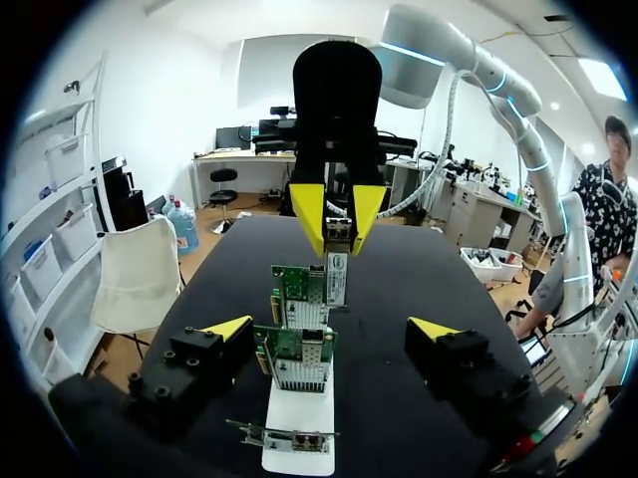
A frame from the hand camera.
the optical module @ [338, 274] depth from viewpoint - 134 millimetres
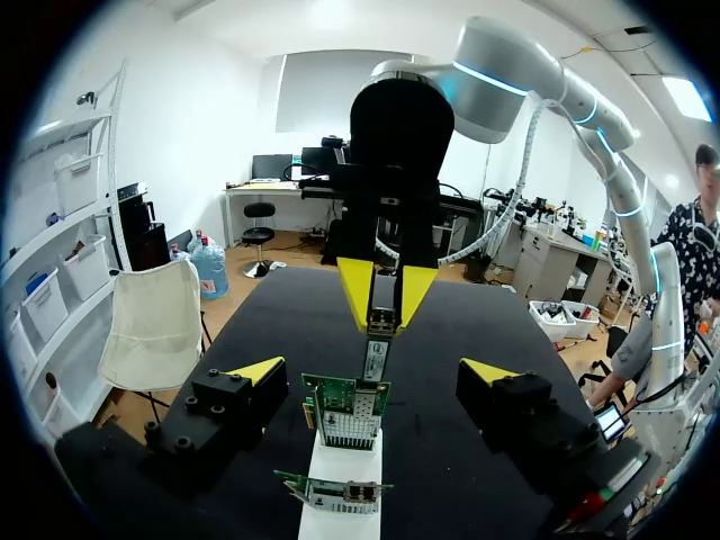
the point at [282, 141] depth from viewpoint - 2573 millimetres
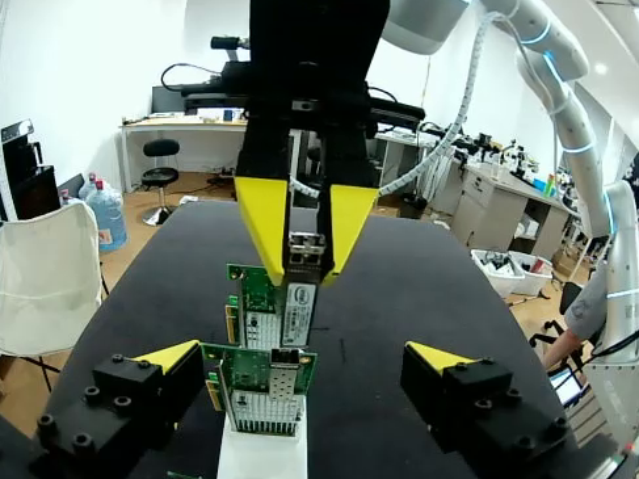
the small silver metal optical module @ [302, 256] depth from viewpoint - 127 millimetres
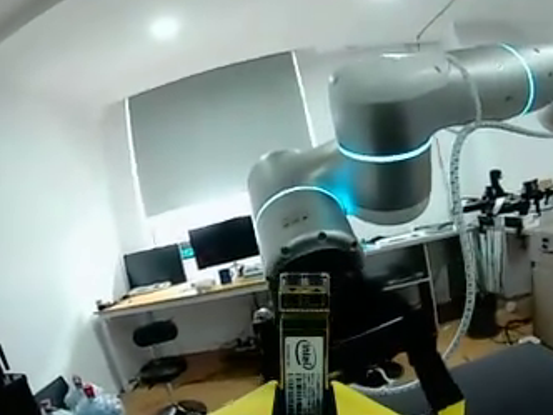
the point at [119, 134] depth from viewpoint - 3180 millimetres
